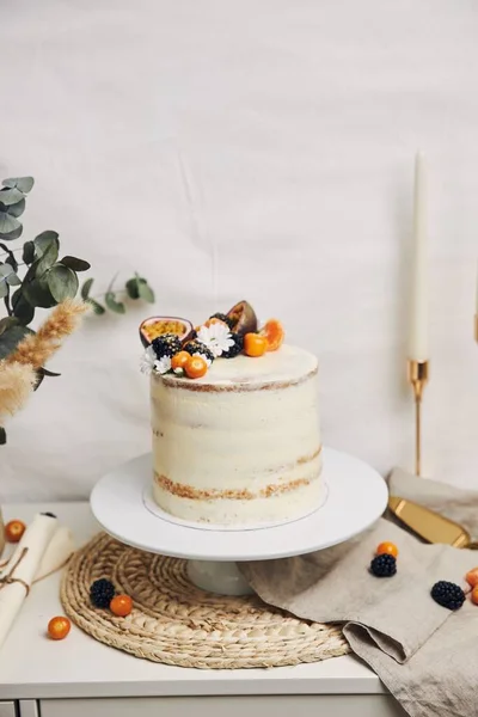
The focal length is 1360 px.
Straight-line distance, the woven jute placemat at <185, 614> to the tall white taper candle at <418, 269>? (in centimeters)

46 cm.

The woven jute placemat at <185, 614> and the brass candle holder at <418, 387>: which one is nearer to the camera?

The woven jute placemat.

The naked cake at <232, 422> width? (in centimeters)

16 cm.

From this vantage point, how far off is the tall white taper candle at <418, 269>? (in centimeters)

149 cm.

Looking at this photo, what's the depth of the naked cake at <232, 422>? (in centimeters)

127 cm.

Tell me how far into the scene the cake stand at <237, 544> sits, measured from the camera. (in centimeters)

126 cm.

